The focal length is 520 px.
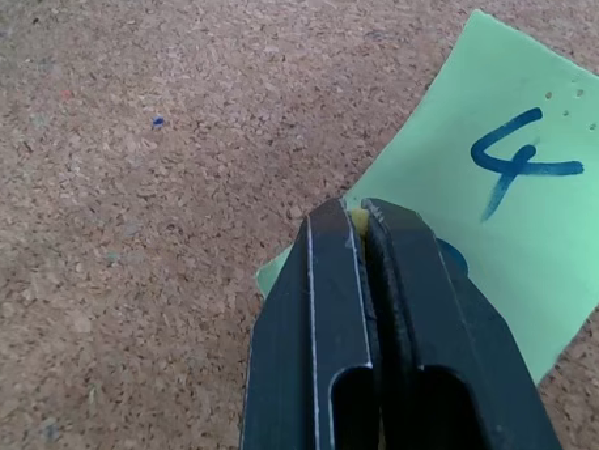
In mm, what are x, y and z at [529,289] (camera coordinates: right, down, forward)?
(43, 12, 97)

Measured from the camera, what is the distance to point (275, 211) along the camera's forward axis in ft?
0.369

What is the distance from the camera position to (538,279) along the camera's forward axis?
0.318 feet

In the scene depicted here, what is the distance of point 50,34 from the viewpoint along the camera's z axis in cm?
14.2

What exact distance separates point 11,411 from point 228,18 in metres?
0.107

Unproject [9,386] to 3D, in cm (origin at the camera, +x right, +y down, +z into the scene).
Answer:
(-5.5, 3.1, 9.9)

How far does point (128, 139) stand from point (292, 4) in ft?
0.196

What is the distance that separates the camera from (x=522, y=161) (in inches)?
4.12

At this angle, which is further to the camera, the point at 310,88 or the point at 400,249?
the point at 310,88

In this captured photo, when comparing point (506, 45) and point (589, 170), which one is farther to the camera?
point (506, 45)

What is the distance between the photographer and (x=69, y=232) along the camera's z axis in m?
0.113

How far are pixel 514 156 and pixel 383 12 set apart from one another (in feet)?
0.194

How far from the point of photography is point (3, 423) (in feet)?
0.314

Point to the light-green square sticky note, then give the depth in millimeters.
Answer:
(519,221), 101 millimeters

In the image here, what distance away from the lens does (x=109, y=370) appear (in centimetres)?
9.9

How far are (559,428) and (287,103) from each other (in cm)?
8.8

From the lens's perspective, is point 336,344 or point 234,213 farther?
point 234,213

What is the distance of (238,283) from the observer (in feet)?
0.345
